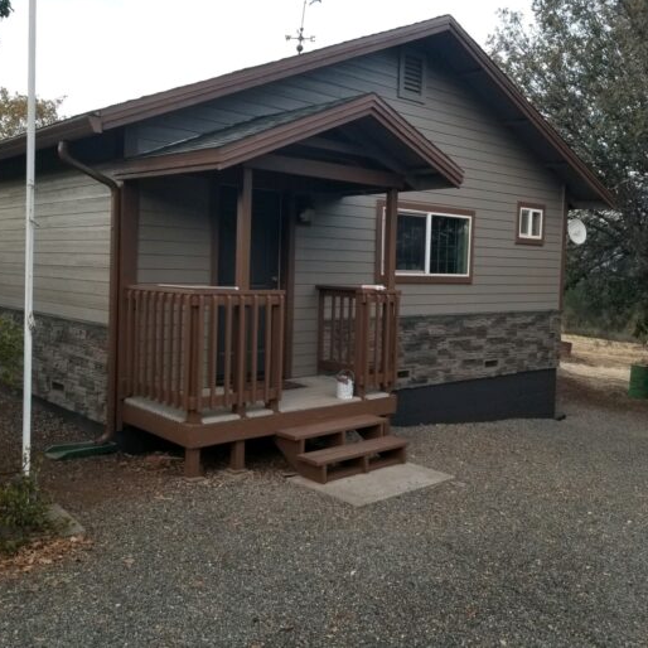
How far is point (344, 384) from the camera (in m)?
6.55
